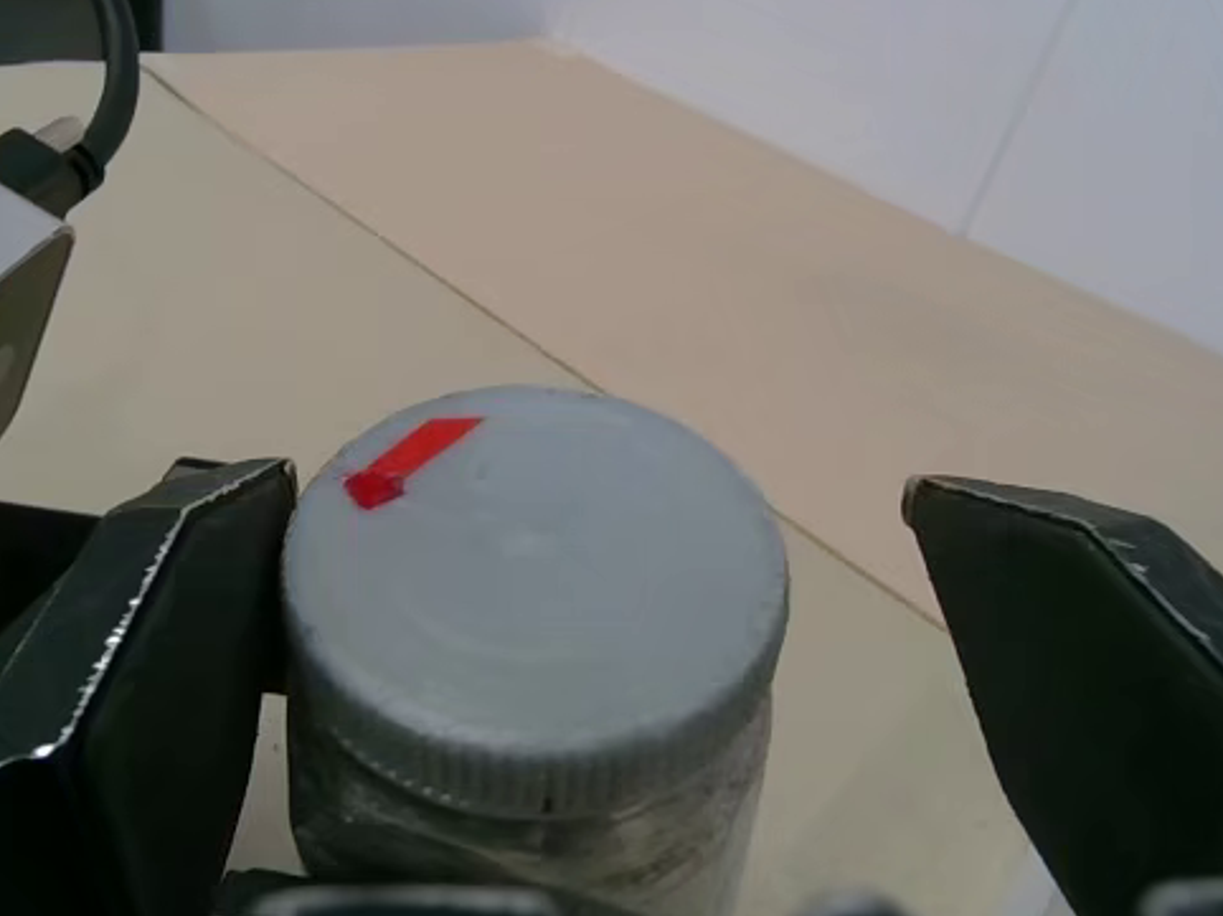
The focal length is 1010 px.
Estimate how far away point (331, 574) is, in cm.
7.9
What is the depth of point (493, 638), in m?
0.075
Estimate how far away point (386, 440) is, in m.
0.093
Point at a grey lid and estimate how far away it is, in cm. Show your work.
Location: (536, 582)
Edges: (287, 601), (785, 601)
Apparent span = 785 − 287 = 498 px
Real span ≈ 4.2 cm
Depth = focal length × real span / apparent span = 1010 × 4.2 / 498 = 8.5 cm
